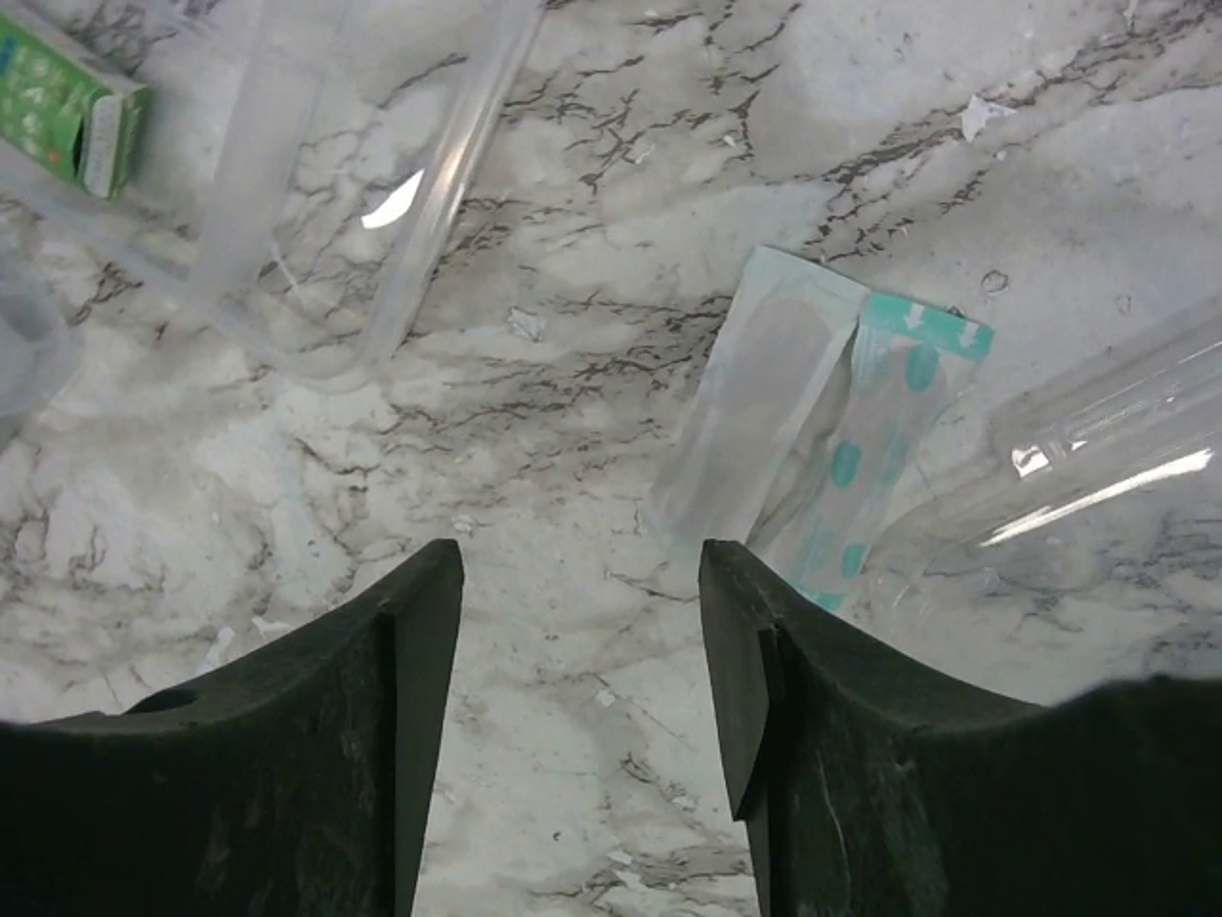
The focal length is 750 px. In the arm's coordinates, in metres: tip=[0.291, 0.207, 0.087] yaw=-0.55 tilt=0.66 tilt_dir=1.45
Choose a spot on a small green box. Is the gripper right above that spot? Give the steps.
Small green box: at (69, 113)
Where the gripper would land: (663, 457)
Gap right in the image ≈ -0.161 m
Gap up in the image ≈ 0.094 m
Image right, in the arm's axes = (cos(yaw), sin(yaw)) = (cos(-0.55), sin(-0.55)) = (0.853, -0.523)
Image up, in the arm's axes = (-sin(yaw), cos(yaw)) = (0.523, 0.853)
Move = gap right × image right + gap up × image up = -0.161 × (0.853, -0.523) + 0.094 × (0.523, 0.853) = (-0.088, 0.164) m
New position = tip + move = (0.291, 0.207) + (-0.088, 0.164) = (0.203, 0.371) m
Distance to move = √((-0.088)² + 0.164²) = 0.186 m
Lined up (within 0.02 m)? 0.186 ≥ 0.02, so no
